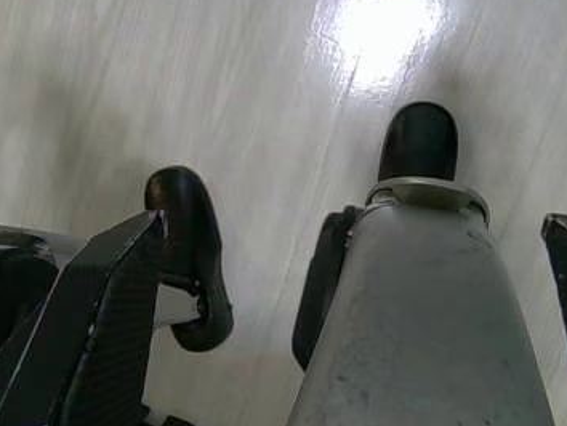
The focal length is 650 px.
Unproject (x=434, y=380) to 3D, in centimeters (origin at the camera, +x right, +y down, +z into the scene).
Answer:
(3.2, 3.5, 14.1)

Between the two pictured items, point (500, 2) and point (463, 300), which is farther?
point (500, 2)

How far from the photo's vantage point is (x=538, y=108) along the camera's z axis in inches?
22.57

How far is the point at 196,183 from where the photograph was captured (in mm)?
647

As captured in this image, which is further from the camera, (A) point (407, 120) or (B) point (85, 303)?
(A) point (407, 120)

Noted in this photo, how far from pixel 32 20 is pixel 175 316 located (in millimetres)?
333

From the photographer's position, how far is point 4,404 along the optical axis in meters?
0.072

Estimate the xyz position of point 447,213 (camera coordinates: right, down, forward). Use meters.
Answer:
(0.067, 0.000, 0.263)

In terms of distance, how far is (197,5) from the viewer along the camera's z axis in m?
0.615

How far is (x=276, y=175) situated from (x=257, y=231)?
6.1 centimetres

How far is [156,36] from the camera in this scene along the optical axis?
2.067ft

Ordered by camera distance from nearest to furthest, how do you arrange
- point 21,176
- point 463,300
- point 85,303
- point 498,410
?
point 85,303 → point 498,410 → point 463,300 → point 21,176

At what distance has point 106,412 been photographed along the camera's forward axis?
0.083m

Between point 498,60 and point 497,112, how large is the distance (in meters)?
0.048

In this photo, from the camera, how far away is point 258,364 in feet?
2.242

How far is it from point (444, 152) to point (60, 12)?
0.404m

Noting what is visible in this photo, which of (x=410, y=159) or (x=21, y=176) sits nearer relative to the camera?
(x=410, y=159)

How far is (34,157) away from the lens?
2.242ft

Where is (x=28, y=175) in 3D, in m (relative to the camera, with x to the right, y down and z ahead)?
(-0.268, -0.041, 0.689)

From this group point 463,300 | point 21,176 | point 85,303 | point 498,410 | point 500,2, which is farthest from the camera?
point 21,176

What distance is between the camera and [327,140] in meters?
0.619

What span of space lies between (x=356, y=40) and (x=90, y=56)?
0.268 meters
